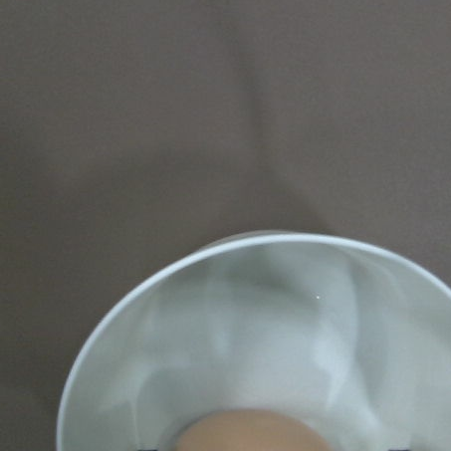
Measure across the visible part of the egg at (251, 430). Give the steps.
Physical span ~ 4.2 cm
Edge pixels: (185, 430), (312, 430)
Span in the image = 312 - 185 = 127 px
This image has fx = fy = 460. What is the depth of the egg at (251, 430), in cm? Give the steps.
Depth = focal length * physical span / span in the image = 460 * 4.2 / 127 = 15.2 cm
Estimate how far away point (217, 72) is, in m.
0.144
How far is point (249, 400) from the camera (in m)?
0.166
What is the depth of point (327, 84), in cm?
14.6
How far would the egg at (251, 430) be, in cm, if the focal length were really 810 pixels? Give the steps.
Depth = focal length * physical span / span in the image = 810 * 4.2 / 127 = 26.8 cm
